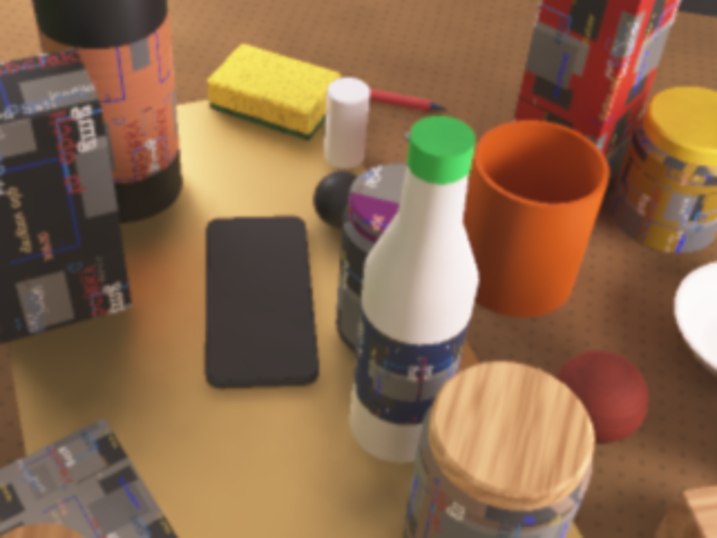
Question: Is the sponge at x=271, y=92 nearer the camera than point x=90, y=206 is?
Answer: nope

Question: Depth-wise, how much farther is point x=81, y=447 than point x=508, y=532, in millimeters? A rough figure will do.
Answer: 106

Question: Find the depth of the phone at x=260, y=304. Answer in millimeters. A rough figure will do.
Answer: 666

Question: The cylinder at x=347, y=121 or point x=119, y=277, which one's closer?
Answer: point x=119, y=277

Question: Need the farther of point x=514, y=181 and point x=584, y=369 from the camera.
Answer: point x=514, y=181

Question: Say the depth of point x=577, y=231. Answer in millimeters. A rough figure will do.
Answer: 634

